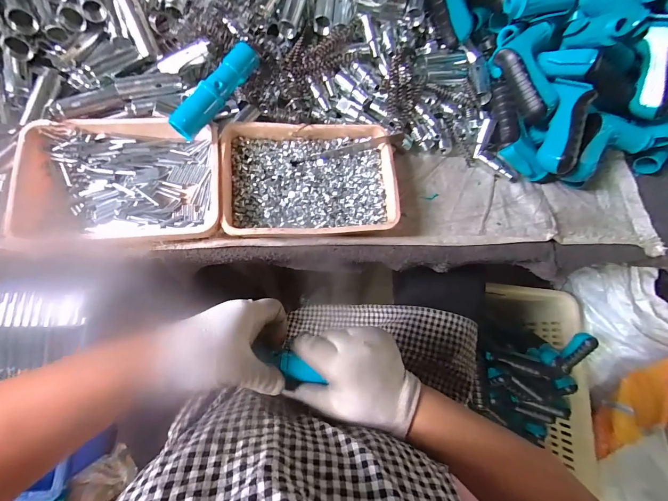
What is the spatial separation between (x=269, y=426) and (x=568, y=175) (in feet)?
1.495

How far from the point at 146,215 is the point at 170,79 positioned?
167 mm

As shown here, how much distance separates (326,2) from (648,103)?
441 mm

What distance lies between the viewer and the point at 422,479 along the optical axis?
236 mm

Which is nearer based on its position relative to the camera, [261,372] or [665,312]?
[261,372]

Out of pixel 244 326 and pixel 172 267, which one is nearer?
pixel 244 326

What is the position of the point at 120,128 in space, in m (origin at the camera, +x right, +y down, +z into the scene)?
(-0.245, -0.139, 0.363)

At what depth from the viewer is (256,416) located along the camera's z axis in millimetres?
264

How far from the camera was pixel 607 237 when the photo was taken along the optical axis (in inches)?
17.56

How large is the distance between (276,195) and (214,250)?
0.316 feet

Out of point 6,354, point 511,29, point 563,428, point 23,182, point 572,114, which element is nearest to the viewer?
point 23,182

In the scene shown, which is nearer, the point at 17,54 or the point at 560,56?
the point at 17,54

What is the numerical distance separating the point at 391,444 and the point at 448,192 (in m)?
0.311

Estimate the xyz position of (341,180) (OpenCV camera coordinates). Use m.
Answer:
(0.010, -0.088, 0.396)

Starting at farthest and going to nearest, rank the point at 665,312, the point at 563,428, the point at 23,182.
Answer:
the point at 563,428
the point at 665,312
the point at 23,182

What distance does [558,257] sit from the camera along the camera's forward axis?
0.438 m

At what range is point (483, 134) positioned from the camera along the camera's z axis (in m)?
0.434

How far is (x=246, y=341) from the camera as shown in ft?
0.922

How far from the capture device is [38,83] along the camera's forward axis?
35.4 centimetres

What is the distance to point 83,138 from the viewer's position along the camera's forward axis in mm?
351

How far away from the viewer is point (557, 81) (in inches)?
16.37

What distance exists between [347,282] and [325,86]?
58.0cm

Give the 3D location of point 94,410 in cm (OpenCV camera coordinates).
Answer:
(-18.6, 12.4, 24.6)
